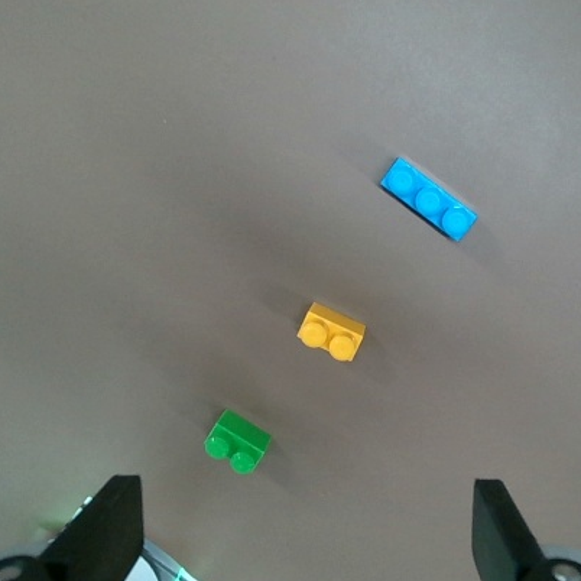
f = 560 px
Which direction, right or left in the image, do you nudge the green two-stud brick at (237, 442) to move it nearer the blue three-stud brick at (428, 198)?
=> right
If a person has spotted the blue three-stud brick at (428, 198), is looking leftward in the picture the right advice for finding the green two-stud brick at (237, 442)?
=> yes
